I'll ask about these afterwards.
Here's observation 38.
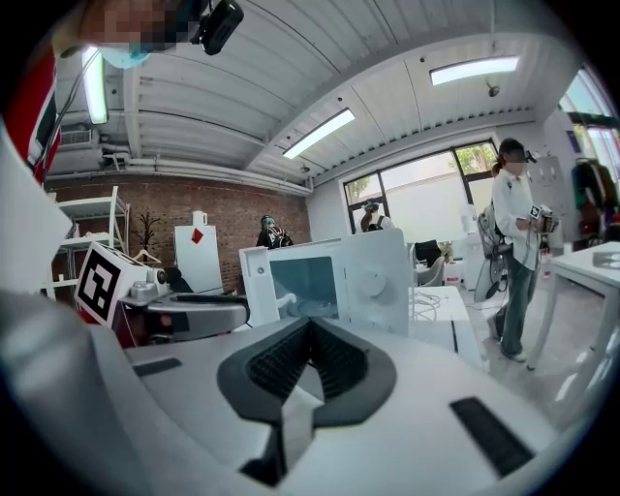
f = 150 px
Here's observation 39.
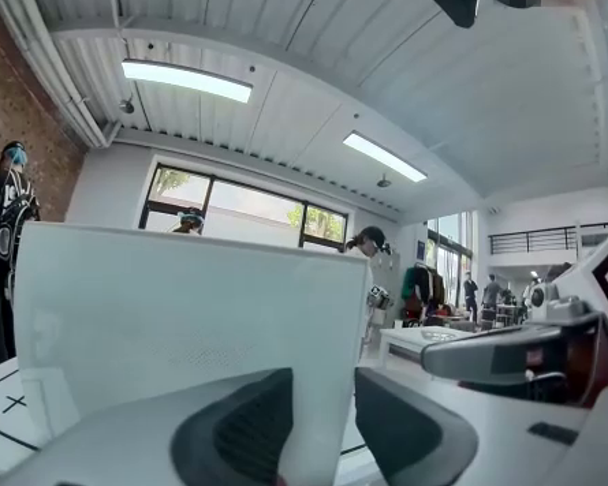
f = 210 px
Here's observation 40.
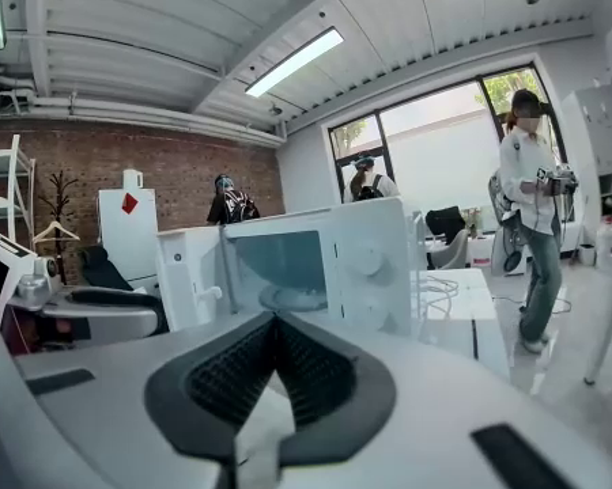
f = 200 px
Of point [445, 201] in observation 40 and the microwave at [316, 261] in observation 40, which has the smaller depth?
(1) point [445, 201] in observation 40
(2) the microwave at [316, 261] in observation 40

2

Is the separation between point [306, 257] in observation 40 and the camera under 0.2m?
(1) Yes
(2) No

2

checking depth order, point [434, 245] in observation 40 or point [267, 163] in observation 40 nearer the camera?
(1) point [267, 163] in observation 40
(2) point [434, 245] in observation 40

2

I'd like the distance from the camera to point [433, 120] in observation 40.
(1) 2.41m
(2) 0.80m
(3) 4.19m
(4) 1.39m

1

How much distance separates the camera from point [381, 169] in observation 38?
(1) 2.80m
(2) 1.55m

1

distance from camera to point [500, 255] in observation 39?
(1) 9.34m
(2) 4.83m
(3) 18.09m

2

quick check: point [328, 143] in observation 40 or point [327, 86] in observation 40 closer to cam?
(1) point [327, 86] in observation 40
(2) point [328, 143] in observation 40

1

